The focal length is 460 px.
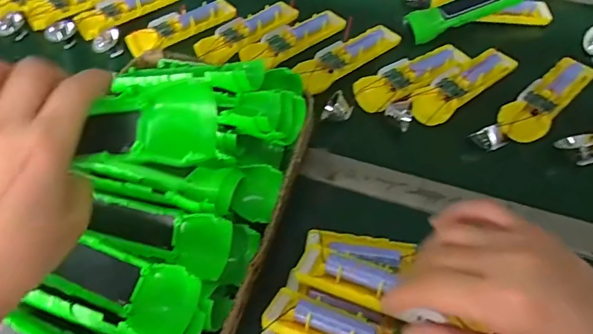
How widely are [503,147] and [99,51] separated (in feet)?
1.793

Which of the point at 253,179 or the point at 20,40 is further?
the point at 20,40

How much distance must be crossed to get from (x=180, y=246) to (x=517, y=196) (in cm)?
37.6

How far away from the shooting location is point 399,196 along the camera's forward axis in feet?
1.615

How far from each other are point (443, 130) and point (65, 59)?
56.6 cm

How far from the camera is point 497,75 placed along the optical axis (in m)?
0.587

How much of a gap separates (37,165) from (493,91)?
52.5 cm

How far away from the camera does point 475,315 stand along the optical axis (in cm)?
24.1

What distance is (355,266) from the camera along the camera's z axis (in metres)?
0.401

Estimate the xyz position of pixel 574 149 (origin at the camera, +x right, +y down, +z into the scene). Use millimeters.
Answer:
(304, -20, 506)

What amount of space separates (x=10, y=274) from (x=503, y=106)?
0.519m

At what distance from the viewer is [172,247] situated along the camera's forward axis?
380 millimetres

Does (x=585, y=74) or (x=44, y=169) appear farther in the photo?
(x=585, y=74)

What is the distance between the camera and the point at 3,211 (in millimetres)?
214

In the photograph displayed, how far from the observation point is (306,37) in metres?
0.633

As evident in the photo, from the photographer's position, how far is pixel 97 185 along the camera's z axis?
38.1 centimetres

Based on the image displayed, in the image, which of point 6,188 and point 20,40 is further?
point 20,40

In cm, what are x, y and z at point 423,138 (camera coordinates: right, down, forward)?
(14.9, -3.3, 53.8)

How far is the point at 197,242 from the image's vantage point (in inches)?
15.02

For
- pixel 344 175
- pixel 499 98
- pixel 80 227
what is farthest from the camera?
pixel 499 98

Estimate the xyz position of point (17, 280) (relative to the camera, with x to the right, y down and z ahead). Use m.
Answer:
(-0.133, 0.054, 0.218)

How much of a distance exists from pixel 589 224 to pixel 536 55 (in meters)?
0.260

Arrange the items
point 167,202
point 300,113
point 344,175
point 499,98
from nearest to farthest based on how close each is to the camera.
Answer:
1. point 167,202
2. point 300,113
3. point 344,175
4. point 499,98
